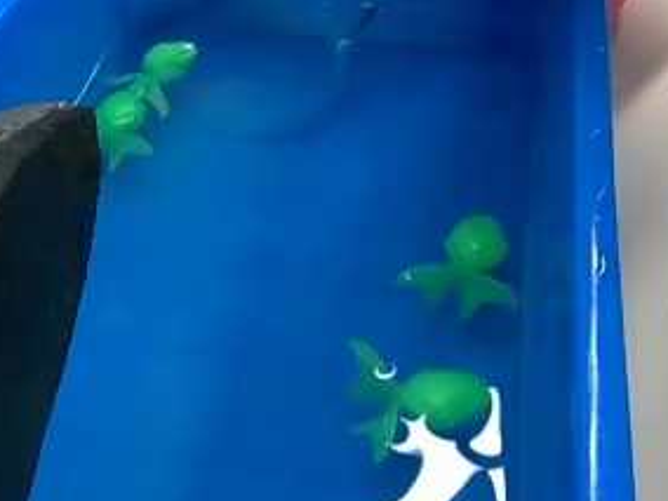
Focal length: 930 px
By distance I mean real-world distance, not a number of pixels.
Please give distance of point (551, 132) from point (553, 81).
2.5 centimeters
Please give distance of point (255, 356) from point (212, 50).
15.5 centimeters
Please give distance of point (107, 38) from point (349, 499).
20.0 centimeters
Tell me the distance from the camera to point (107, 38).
34.0 centimeters
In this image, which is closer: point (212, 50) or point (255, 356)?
point (255, 356)
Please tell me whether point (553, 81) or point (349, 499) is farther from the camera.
point (553, 81)
